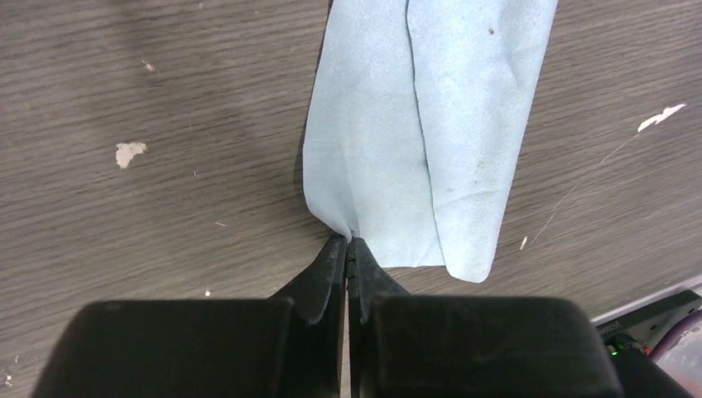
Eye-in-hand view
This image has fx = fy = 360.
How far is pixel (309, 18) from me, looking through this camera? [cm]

Close to 10.6 centimetres.

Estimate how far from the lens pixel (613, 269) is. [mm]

Somewhere near 235 millimetres.

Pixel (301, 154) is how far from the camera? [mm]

127 millimetres.

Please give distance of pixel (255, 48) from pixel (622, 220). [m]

My estimate is 0.224 metres.

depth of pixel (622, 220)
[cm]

The camera is 21.0 centimetres from pixel (622, 220).

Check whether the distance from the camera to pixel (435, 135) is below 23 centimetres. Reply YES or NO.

YES

